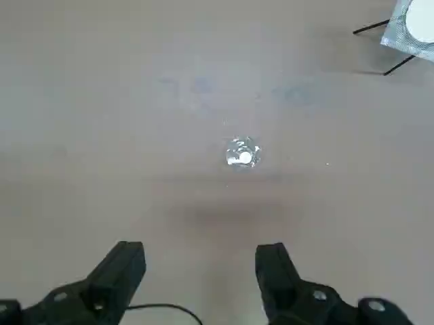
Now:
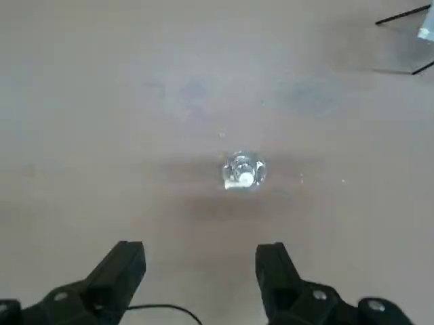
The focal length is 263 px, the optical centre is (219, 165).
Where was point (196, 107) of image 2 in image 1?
[203, 101]
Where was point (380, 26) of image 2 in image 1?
[356, 35]
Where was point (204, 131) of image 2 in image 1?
[210, 121]
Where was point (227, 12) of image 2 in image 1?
[230, 22]
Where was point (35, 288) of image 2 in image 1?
[62, 256]
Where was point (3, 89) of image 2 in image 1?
[42, 85]
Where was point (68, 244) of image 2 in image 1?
[91, 218]
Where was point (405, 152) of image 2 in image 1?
[379, 140]
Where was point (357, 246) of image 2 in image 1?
[340, 222]
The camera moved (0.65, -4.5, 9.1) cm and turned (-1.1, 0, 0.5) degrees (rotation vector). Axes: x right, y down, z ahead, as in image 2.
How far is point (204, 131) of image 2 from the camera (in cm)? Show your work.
Match in image 1: (210, 121)
Lens distortion: small
Without the rotation = (210, 121) rotated by (1.1, 0, -0.5) degrees = (210, 116)
Shift in y = 116 − 131 = -15 px
Pixels from centre = 116 − 165 = -49 px
Depth = (focal length × move down − pixels from centre × move ahead) ÷ shift = (263 × (-4.5) − (-49) × 9.1) ÷ (-15) = (-1183.5 − (-445.9)) ÷ (-15) = -737.6 ÷ (-15) = 49.2 cm
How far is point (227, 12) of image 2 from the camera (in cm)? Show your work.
Match in image 1: (230, 22)
Lens distortion: small
Without the rotation = (230, 22) rotated by (1.1, 0, -0.5) degrees = (229, 15)
Shift in y = 15 − 12 = 3 px, too small to triangulate
Depth ≈ 45.9 cm
